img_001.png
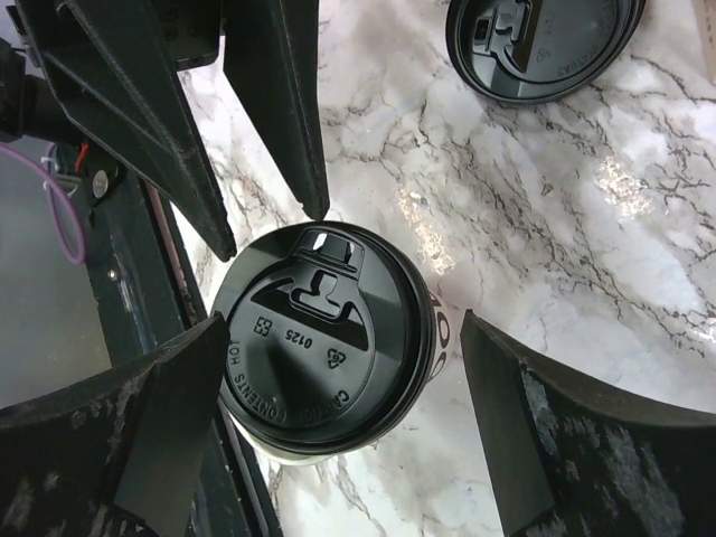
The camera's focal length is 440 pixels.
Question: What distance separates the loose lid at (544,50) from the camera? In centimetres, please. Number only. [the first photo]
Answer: 22.5

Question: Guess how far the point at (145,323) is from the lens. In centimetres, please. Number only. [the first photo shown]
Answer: 42.5

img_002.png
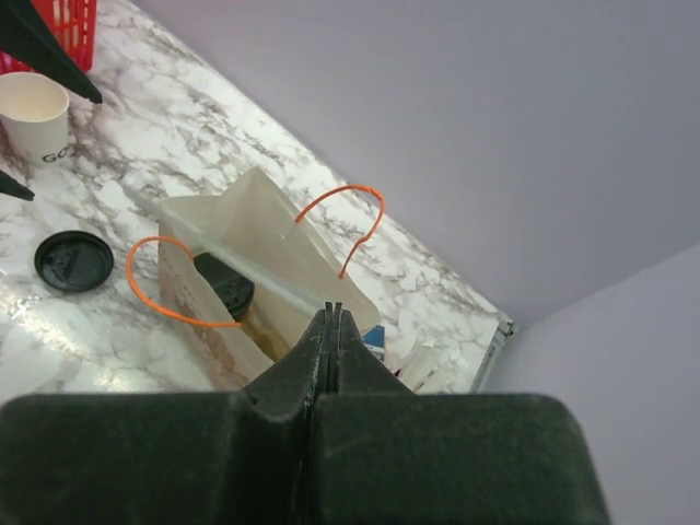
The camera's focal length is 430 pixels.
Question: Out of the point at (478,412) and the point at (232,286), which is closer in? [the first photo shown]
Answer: point at (478,412)

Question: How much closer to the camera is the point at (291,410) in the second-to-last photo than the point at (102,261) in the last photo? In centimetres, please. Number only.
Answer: 45.5

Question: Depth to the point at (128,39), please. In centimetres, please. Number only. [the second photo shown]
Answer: 82.2

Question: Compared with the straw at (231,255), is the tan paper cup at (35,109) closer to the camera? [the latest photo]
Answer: No.

